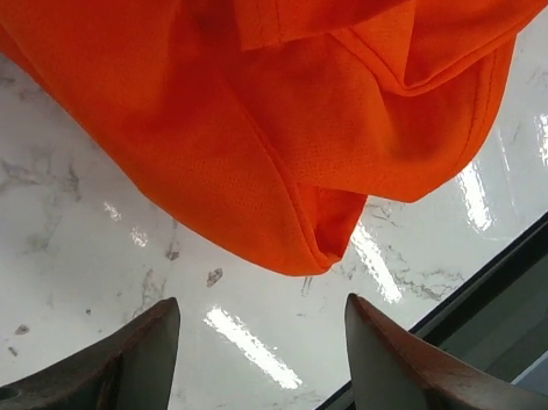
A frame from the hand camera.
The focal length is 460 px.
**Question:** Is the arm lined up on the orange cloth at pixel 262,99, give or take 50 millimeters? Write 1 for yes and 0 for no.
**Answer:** 1

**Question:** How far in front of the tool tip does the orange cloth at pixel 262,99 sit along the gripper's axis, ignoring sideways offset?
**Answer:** Something like 2.5 inches.

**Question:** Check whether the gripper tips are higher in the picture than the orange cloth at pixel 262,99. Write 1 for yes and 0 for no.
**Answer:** 0.

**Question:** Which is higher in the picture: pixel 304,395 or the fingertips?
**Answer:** The fingertips are higher in the picture.

